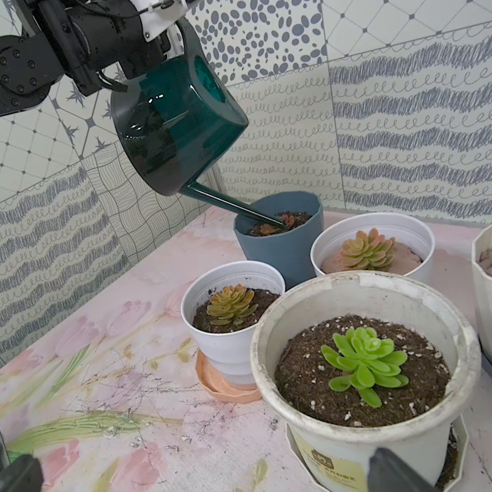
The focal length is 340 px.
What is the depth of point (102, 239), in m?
0.84
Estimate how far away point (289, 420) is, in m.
0.25
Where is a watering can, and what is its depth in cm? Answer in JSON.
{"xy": [179, 126], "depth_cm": 45.4}
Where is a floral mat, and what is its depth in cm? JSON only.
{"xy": [138, 451], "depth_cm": 44.0}
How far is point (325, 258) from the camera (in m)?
0.44
